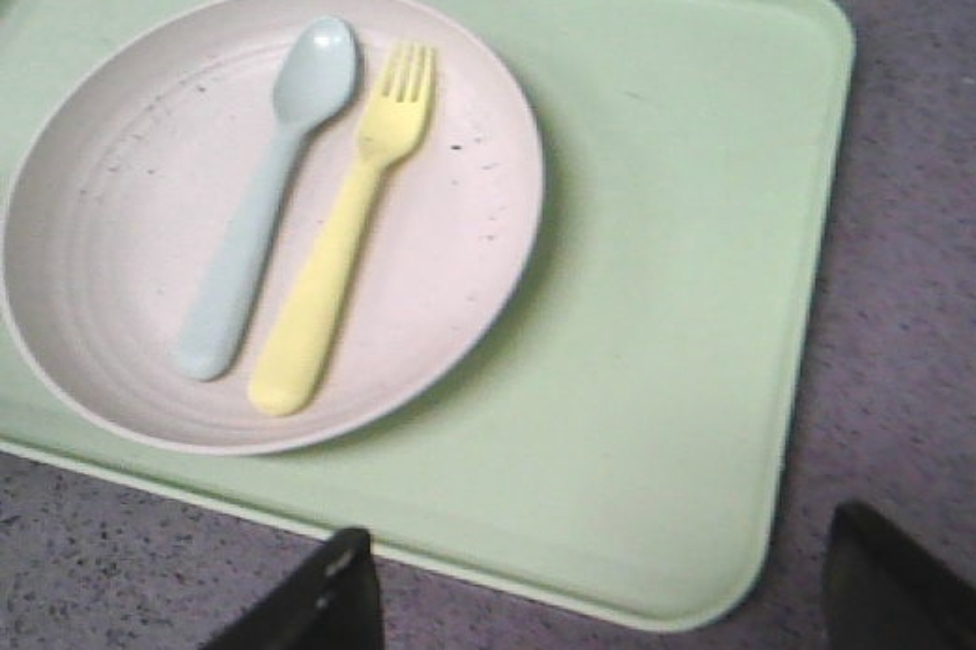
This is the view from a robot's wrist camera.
Question: from the fingertips, is the fork at <288, 372> under 13 centimetres away
Return a boolean.
Answer: False

Question: From the wrist camera, does the pale blue spoon at <318, 75> show up left or right of the gripper? Answer in a sentence.
Answer: For the pale blue spoon at <318, 75>, it's left.

Question: Tell me the along-axis distance from the gripper's tips to the plate at <126, 191>. Use centimeters. Tell me briefly.
Answer: 26.2 centimetres from the fingertips.

